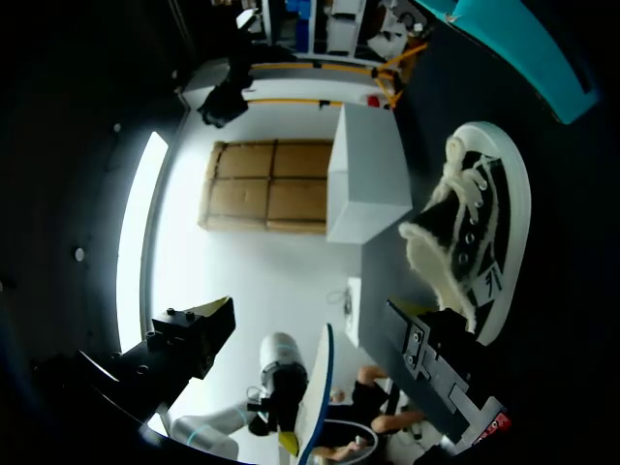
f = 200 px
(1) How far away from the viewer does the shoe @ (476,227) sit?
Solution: 13.2 centimeters
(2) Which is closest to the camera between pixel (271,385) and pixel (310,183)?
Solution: Pixel (271,385)
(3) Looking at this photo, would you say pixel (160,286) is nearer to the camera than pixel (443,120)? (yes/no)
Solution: No
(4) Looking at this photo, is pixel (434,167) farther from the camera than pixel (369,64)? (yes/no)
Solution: No
